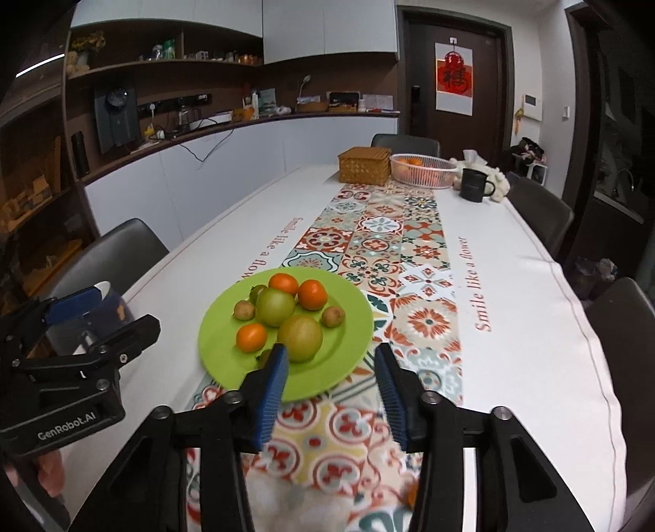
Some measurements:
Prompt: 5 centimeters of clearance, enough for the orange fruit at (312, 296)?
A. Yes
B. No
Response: A.

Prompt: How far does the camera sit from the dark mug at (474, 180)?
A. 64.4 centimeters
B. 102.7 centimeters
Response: A.

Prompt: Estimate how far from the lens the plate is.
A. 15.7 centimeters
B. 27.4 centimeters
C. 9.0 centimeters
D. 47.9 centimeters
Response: B.

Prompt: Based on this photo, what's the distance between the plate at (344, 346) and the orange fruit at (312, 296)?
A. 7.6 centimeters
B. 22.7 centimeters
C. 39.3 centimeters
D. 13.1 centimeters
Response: A.

